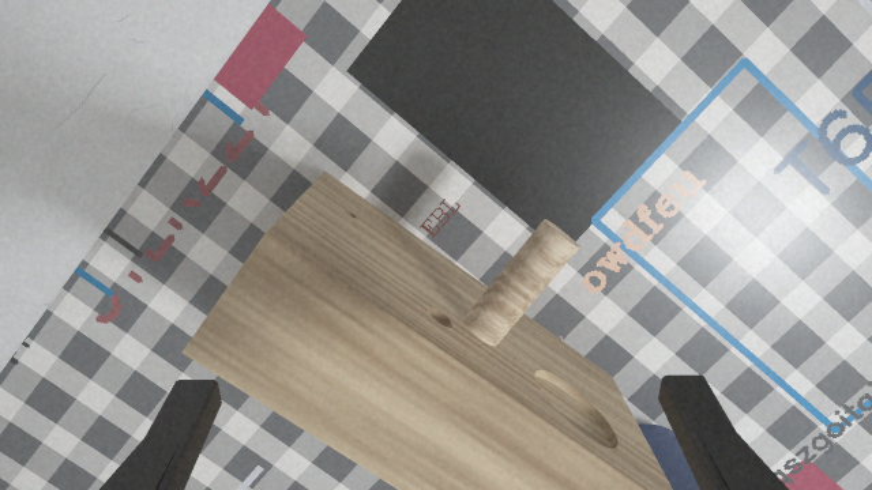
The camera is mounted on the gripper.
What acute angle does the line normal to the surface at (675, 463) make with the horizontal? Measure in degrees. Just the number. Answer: 6
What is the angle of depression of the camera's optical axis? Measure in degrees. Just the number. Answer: 74
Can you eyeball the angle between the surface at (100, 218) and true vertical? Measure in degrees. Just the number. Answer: 90
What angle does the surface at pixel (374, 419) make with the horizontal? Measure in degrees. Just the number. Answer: 0
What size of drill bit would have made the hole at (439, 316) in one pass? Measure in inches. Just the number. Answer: 0.4
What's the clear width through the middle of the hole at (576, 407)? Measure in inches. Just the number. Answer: 1.5
